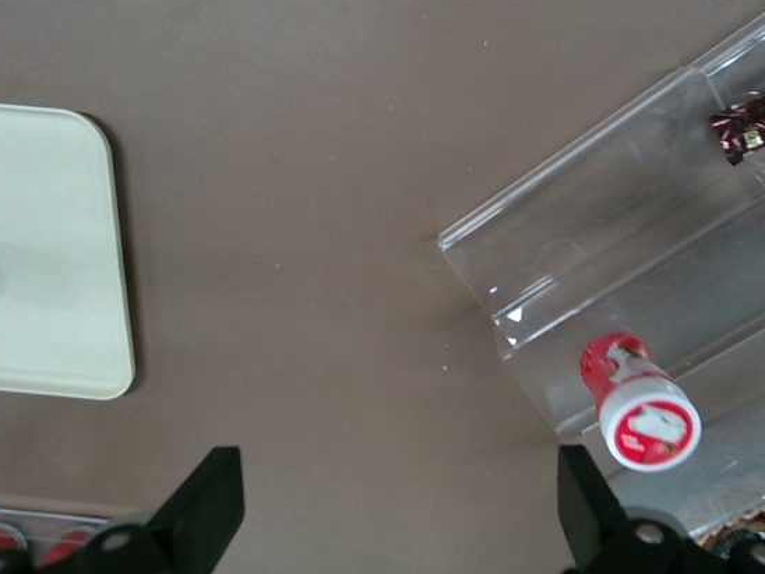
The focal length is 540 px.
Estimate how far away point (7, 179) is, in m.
0.452
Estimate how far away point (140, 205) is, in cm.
45.6
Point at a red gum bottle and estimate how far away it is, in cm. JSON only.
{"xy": [640, 402], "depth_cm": 30.2}
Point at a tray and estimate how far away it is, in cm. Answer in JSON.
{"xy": [53, 280], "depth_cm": 47.9}
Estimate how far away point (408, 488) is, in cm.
53.8
